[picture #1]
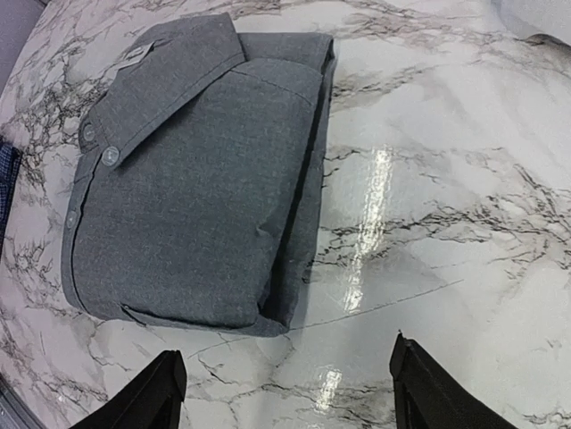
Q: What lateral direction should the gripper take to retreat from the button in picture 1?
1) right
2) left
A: 1) right
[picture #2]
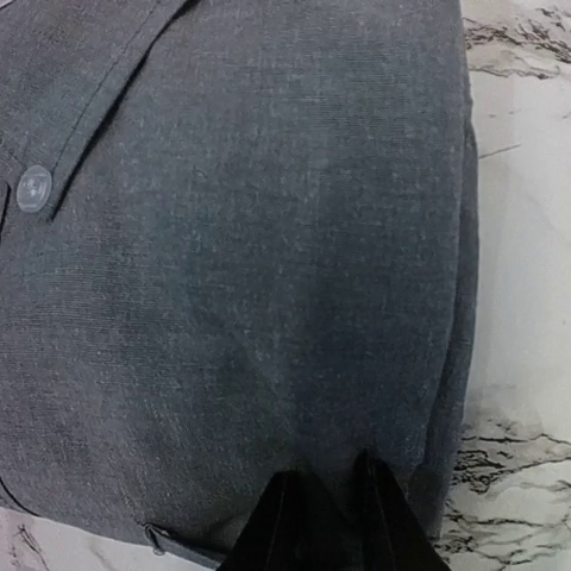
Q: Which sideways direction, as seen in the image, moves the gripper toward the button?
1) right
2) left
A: 2) left
